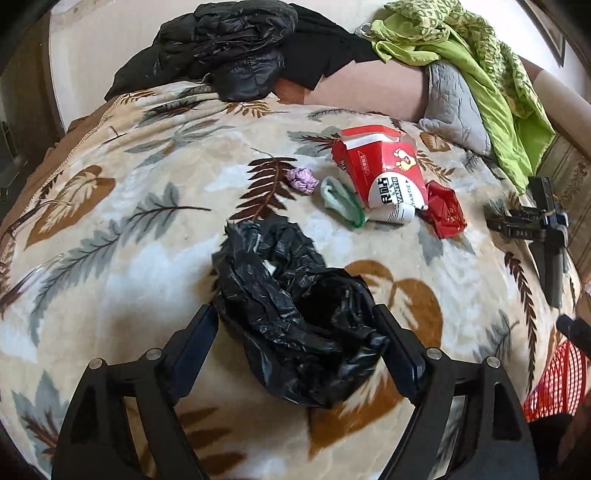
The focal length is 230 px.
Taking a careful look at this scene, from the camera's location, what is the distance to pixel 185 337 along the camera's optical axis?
0.079 meters

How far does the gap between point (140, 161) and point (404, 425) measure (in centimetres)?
40.7

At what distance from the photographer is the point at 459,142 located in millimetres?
481

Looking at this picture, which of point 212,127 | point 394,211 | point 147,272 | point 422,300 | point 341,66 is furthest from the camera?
point 341,66

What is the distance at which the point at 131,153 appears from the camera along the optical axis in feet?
0.841

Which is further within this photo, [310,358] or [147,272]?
[147,272]

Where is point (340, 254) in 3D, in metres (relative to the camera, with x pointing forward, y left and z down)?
(0.198, -0.041, 0.008)

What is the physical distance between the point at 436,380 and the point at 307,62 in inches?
25.08

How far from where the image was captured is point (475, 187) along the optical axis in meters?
0.320

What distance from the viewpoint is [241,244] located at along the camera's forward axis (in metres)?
0.108

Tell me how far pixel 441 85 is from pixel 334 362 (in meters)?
0.773

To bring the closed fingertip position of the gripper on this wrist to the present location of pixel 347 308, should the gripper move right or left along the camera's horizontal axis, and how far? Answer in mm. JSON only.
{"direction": "right", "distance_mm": 24}

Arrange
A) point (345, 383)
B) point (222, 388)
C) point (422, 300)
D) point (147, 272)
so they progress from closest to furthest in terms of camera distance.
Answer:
point (345, 383), point (222, 388), point (147, 272), point (422, 300)

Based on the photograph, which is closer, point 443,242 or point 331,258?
point 331,258

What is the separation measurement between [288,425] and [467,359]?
0.158 meters

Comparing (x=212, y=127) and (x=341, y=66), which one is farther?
(x=341, y=66)

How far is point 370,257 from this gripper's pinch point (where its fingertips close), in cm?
10.3

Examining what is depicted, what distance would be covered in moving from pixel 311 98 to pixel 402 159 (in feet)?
1.456

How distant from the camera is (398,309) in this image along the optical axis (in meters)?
0.168

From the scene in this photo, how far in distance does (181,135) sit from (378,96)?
53.3 centimetres

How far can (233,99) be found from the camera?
399 mm

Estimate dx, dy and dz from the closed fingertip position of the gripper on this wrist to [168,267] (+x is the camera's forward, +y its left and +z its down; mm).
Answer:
(29, 100, -18)

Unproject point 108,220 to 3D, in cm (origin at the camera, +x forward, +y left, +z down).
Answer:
(18.1, 19.8, -2.8)

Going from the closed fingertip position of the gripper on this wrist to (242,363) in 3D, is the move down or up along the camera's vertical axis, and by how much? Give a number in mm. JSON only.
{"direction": "down", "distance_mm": 39}

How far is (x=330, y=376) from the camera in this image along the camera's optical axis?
7.9cm

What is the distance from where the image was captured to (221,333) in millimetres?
138

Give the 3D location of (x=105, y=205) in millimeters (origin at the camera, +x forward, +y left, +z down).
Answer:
(193, 218, -48)
